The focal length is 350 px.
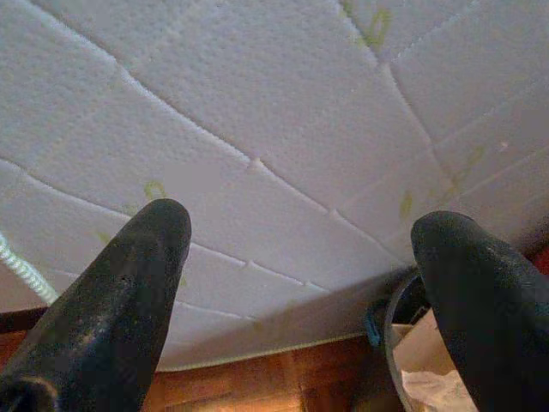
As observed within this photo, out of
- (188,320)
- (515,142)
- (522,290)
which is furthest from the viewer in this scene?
(188,320)

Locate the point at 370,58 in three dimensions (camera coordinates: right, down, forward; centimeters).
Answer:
(5.1, -8.2, 19.0)

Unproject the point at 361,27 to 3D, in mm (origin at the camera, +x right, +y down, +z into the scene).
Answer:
(43, -92, 175)

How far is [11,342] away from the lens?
574 millimetres

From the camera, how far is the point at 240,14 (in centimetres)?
15.8

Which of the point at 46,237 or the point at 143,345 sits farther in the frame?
the point at 46,237

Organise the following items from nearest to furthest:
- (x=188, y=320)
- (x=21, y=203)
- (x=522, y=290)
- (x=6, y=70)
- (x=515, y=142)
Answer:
(x=522, y=290) → (x=6, y=70) → (x=21, y=203) → (x=515, y=142) → (x=188, y=320)

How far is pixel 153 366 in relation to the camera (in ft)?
0.240

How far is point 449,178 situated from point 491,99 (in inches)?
3.11

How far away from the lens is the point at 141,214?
0.291ft

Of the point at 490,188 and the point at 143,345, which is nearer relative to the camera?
the point at 143,345

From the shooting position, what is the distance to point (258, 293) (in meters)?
0.395

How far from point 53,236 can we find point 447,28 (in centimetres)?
29.0

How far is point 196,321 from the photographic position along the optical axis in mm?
422

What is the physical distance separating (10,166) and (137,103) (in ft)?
0.289

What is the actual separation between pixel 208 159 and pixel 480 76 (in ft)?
0.593

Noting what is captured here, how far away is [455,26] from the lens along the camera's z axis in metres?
0.185

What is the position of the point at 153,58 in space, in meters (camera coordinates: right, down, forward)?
(-0.060, -0.072, 0.166)

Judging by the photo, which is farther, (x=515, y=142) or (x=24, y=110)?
(x=515, y=142)

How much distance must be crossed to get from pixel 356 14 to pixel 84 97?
0.143m

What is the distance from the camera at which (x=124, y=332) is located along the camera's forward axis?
0.061m

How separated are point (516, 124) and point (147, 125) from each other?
10.36 inches

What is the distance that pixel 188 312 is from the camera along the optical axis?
396mm
